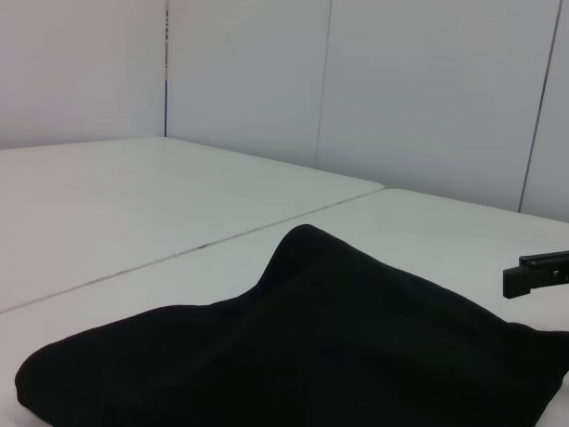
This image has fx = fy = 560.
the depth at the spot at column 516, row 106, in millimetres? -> 870 mm
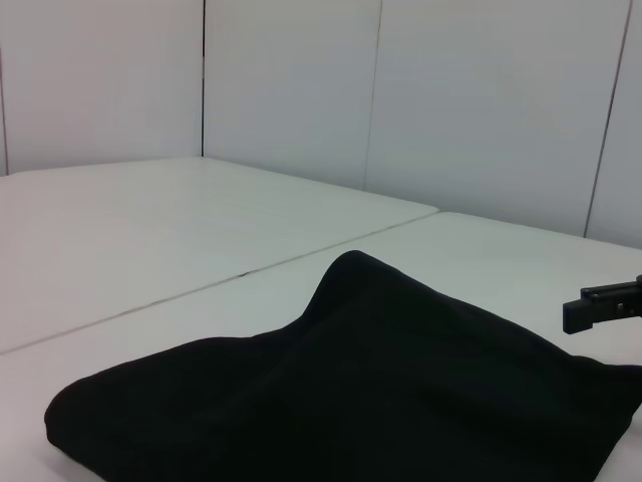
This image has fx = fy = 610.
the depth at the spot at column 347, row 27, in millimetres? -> 1030 mm
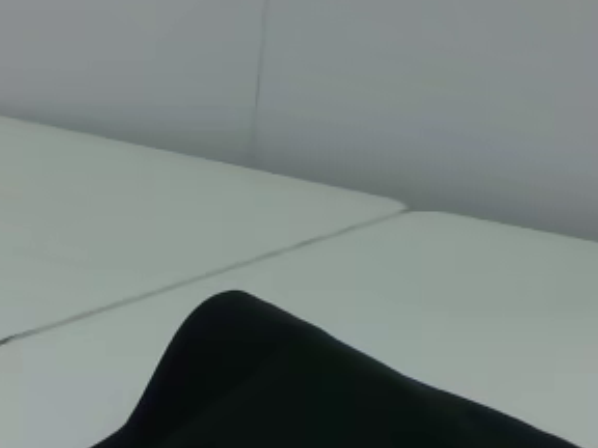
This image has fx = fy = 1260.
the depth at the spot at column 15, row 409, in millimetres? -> 527 mm
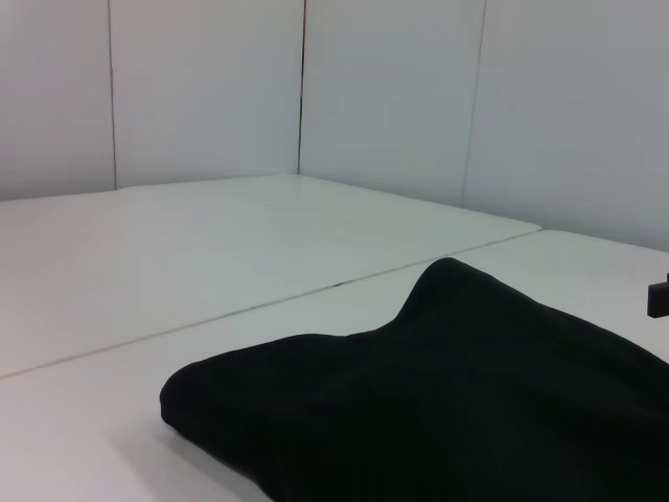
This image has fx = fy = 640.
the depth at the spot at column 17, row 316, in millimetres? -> 530 mm
